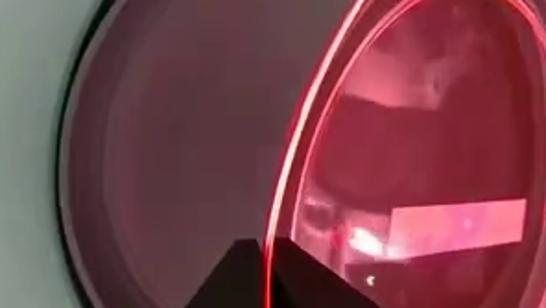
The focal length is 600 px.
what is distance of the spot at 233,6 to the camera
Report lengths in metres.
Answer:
The spot at 233,6 sits about 0.225 metres away.
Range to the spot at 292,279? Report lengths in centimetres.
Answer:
Its depth is about 8.6 centimetres.
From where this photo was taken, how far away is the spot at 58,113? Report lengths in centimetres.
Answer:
21.3 centimetres.
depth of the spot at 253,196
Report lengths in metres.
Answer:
0.232 metres from the camera.
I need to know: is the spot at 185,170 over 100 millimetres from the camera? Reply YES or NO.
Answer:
YES
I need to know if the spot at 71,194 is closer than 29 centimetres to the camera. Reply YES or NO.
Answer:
YES
